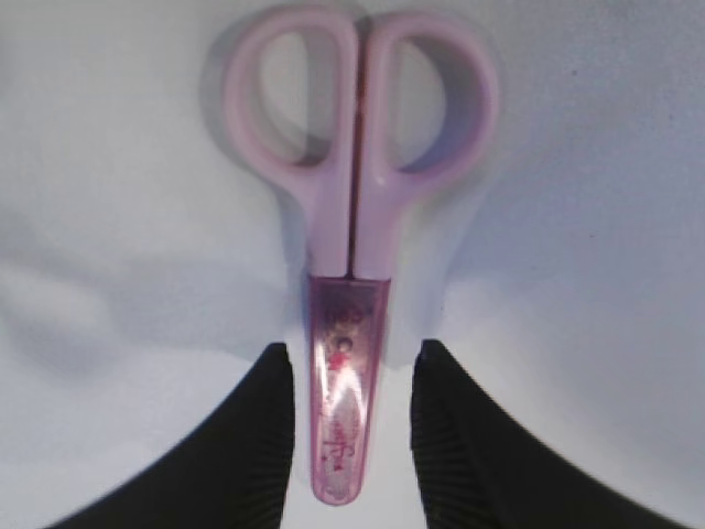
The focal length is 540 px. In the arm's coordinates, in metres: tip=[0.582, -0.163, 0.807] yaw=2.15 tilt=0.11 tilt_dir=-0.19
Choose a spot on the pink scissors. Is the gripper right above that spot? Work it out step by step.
Pink scissors: at (353, 211)
Where the gripper would land: (350, 346)
Gap right in the picture ≈ 0.001 m
Gap up in the picture ≈ 0.032 m
Picture right, in the arm's axes = (cos(yaw), sin(yaw)) = (cos(2.15), sin(2.15)) = (-0.547, 0.837)
Picture up, in the arm's axes = (-sin(yaw), cos(yaw)) = (-0.837, -0.547)
Move = gap right × picture right + gap up × picture up = 0.001 × (-0.547, 0.837) + 0.032 × (-0.837, -0.547) = (-0.027, -0.017) m
Target = tip + move = (0.582, -0.163) + (-0.027, -0.017) = (0.555, -0.180) m
Distance to move = √((-0.027)² + (-0.017)²) = 0.032 m
Lined up (within 0.02 m)? 0.032 ≥ 0.02, so no
